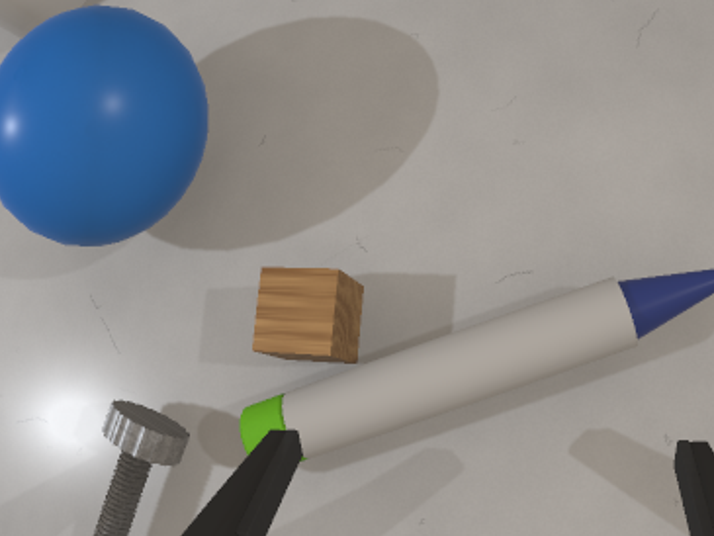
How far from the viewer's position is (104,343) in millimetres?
209

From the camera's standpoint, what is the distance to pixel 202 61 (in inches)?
8.75

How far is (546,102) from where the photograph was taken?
0.182 metres

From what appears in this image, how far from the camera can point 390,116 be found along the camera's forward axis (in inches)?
7.70

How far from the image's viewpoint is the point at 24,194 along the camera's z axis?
16.2cm

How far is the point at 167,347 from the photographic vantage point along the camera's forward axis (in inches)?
7.91

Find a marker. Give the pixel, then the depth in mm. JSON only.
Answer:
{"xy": [480, 360], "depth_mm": 154}

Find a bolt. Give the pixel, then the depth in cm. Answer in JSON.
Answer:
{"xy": [122, 499], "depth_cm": 17.8}

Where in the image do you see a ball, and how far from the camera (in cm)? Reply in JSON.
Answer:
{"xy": [94, 126], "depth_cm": 15.6}

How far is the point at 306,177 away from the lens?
199 mm

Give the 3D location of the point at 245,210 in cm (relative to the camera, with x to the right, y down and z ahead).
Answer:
(-3.3, -1.7, 20.3)

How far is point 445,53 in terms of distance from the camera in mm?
195

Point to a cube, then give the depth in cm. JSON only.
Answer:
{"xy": [308, 315], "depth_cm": 16.6}
